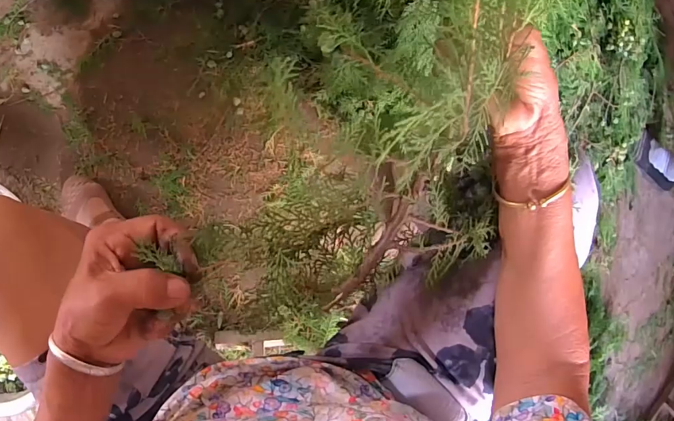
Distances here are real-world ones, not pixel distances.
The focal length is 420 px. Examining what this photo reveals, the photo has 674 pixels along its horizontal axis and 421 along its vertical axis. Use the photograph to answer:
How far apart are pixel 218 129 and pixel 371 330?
45.8cm

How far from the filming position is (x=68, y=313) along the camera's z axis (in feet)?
0.715

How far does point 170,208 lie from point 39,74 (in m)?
0.408

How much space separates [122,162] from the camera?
680mm

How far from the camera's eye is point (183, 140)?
0.695 m

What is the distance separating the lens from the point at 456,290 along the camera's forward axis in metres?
0.368

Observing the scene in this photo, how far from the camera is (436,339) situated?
36.8cm

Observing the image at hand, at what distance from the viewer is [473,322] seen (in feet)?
1.147

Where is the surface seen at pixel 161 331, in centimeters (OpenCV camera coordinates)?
(-11.6, 8.4, 25.6)

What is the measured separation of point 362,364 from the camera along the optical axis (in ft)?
1.214

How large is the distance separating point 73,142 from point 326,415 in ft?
2.246

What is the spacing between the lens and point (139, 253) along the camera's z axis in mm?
240

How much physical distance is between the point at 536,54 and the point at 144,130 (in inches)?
26.03

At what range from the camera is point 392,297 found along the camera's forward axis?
44.0 centimetres

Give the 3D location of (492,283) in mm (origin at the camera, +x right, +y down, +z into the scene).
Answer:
(136, 59, 335)

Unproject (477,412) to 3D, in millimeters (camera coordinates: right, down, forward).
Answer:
(147, 186, 349)

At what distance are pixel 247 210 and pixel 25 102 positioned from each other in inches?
20.47
